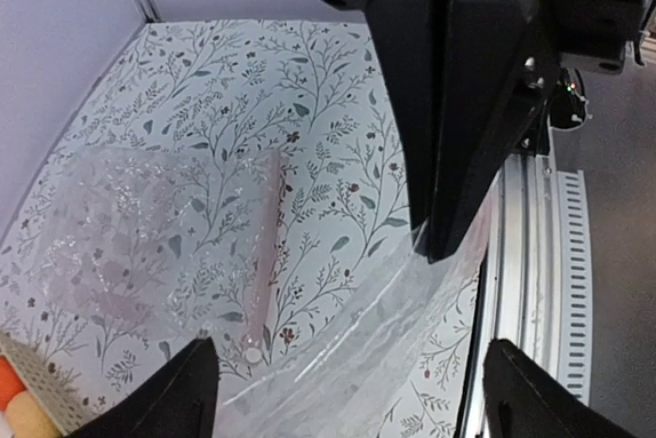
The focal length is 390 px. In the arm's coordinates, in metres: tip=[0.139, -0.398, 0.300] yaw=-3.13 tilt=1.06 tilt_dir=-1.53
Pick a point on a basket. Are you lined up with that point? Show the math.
Basket: pixel (64, 412)
Going straight down, the gripper lands at: (371, 392)
Gap right in the picture ≈ -0.325 m
Gap up in the picture ≈ -0.067 m
Picture right, in the arm's axes = (cos(yaw), sin(yaw)) = (cos(-3.13), sin(-3.13)) = (-1.000, -0.012)
Picture up, in the arm's axes = (-sin(yaw), cos(yaw)) = (0.012, -1.000)
Move = gap right × picture right + gap up × picture up = -0.325 × (-1.000, -0.012) + (-0.067) × (0.012, -1.000) = (0.324, 0.071) m
New position = tip + move = (0.139, -0.398) + (0.324, 0.071) = (0.463, -0.327) m
Length of the move = √(0.324² + 0.071²) = 0.332 m
Lined up (within 0.02 m)? 0.332 ≥ 0.02, so no
